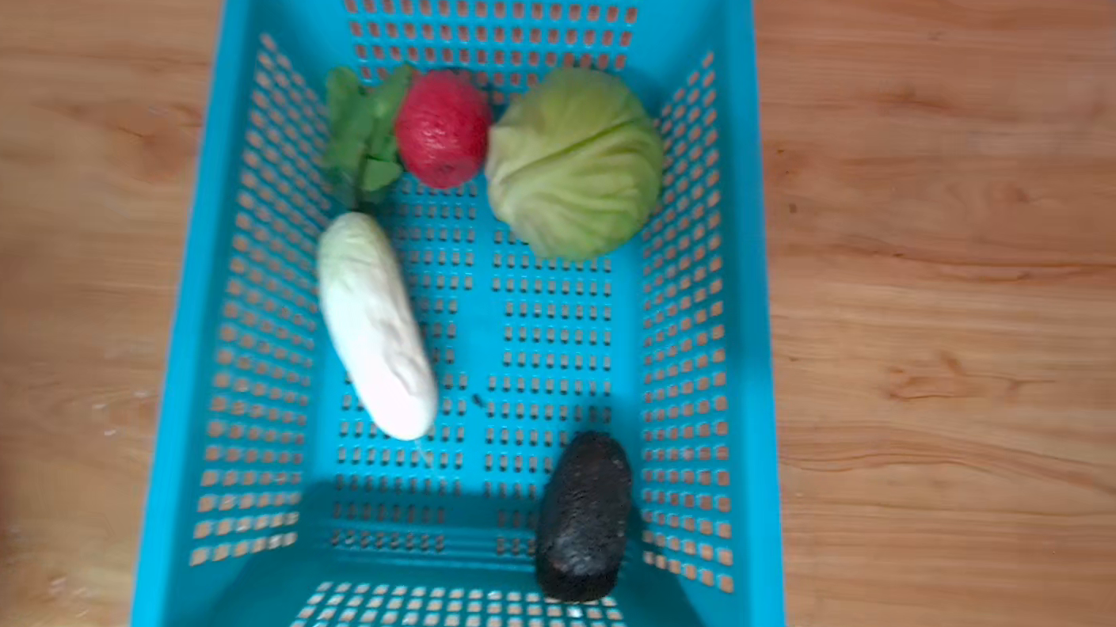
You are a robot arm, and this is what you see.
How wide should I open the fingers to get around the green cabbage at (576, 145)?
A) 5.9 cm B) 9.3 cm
B)

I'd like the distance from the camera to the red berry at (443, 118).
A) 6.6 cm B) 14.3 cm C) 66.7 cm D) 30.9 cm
D)

